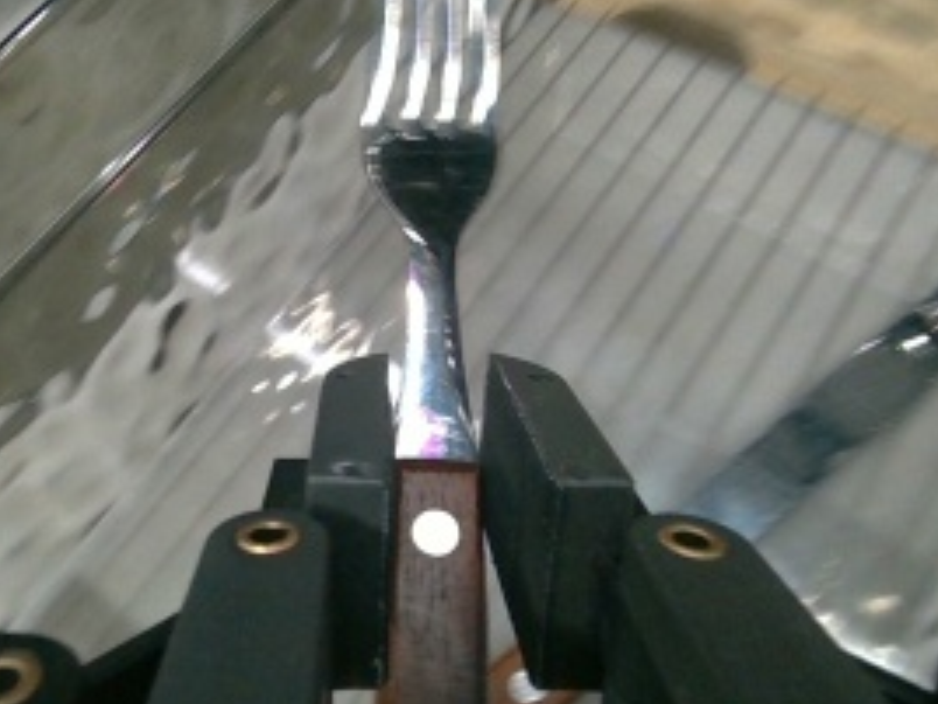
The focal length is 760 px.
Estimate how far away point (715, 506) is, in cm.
15.7
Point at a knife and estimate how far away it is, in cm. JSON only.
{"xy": [859, 404], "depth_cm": 16.2}
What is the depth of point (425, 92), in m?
0.12
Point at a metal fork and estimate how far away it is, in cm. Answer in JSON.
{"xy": [435, 82], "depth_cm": 11.9}
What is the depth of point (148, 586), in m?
0.17
